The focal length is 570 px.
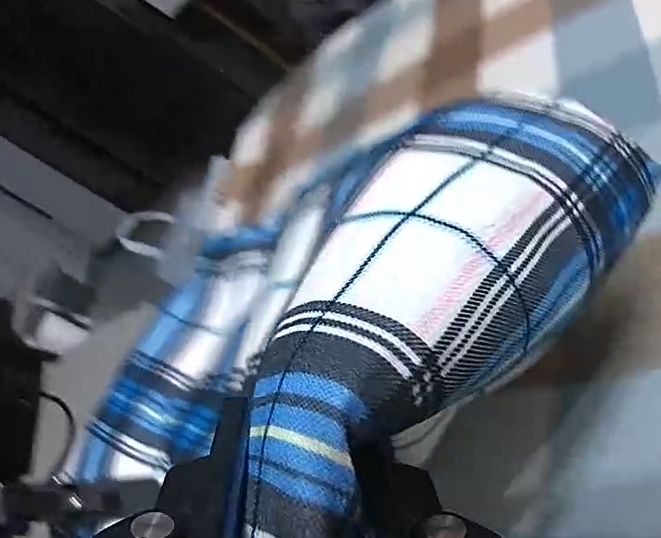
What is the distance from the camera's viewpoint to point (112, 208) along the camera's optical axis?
110.27 inches

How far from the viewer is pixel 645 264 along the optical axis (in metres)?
0.21

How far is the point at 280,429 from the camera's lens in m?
0.10

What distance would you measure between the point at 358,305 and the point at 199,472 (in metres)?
0.05

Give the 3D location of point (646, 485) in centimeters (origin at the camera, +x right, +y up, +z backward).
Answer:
(11.3, -7.6, -16.9)

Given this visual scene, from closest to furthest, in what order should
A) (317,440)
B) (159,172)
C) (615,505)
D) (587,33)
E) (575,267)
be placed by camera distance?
(317,440) → (575,267) → (615,505) → (587,33) → (159,172)

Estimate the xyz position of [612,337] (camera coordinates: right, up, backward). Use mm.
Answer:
(115, -28, -210)

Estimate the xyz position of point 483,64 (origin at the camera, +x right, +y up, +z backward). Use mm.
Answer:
(109, 142, -372)

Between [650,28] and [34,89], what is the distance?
2500mm

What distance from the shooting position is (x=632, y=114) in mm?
251

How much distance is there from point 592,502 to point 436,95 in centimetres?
30.5

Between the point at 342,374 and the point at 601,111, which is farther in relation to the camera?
the point at 601,111

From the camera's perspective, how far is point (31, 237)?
295.8 centimetres

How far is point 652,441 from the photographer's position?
0.577 ft

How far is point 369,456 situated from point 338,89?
49.4cm

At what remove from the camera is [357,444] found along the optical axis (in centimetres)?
10.3

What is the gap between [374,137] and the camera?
17.31 inches

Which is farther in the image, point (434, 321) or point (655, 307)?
point (655, 307)

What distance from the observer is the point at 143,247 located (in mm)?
1220

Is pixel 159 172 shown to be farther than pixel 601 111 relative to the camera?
Yes

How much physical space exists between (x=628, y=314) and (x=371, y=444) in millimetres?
156

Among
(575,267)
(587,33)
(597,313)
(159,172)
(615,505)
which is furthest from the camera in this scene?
(159,172)
